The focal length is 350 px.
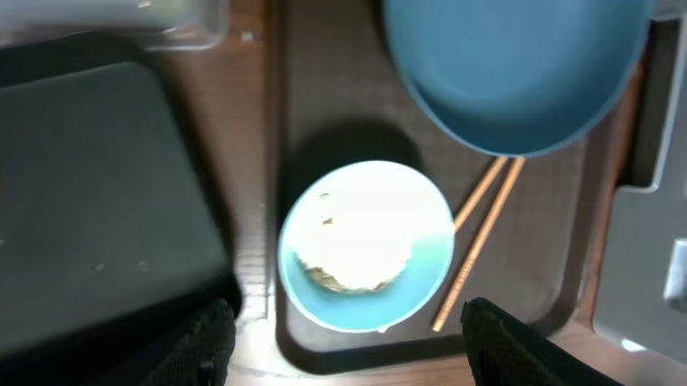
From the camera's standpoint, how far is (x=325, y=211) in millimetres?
253

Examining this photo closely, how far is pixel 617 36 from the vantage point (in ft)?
0.84

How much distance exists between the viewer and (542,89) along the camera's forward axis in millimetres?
279

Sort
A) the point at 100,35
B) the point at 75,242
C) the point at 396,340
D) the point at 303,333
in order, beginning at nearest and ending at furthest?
the point at 100,35 < the point at 75,242 < the point at 303,333 < the point at 396,340

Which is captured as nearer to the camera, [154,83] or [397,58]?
[154,83]

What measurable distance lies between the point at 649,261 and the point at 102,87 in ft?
1.50

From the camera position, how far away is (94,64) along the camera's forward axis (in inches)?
8.11

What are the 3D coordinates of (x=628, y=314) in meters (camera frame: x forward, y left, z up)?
(0.336, -0.275, -0.118)

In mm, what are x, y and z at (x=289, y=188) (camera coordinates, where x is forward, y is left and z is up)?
(254, 41, 4)

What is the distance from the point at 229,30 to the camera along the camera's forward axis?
224 mm

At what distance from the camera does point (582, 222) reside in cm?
33.1

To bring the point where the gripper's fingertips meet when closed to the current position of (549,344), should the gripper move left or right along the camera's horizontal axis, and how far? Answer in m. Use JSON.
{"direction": "right", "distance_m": 0.039}

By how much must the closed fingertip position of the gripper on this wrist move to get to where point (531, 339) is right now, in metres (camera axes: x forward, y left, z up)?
(-0.028, -0.037, 0.005)

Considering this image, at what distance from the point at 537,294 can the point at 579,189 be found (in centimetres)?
10.9

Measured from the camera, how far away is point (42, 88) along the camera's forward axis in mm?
203

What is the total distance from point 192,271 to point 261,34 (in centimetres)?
17.1

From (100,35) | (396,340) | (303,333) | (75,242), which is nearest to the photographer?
(100,35)

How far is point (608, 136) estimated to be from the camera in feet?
1.03

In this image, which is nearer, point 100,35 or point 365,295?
point 100,35

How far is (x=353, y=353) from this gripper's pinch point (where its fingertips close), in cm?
22.7

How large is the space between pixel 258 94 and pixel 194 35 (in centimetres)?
5.1

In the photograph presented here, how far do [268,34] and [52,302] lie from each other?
9.01 inches

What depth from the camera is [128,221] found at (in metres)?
0.23

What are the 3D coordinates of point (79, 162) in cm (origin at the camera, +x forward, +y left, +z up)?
(21.6, 16.7, 2.0)

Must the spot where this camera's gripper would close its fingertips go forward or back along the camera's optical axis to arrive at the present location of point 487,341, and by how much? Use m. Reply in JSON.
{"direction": "back", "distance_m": 0.021}

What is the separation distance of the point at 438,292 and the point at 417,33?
8.42 inches

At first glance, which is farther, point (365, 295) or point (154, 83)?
point (365, 295)
